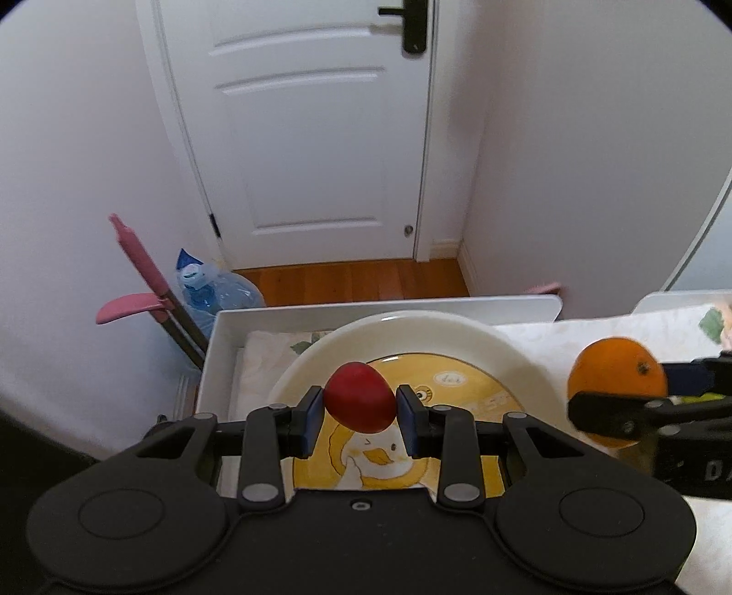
in the image, relative to the pink handle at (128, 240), is the small red fruit at (359, 399) left or right?
Answer:
right
If someone slid the small red fruit at (359, 399) over to the pink handle, would it travel up or down in the frame?
Answer:
up
Estimate the width of the small red fruit at (359, 399): is it below 7 cm? (Y/N)
Answer:
Y
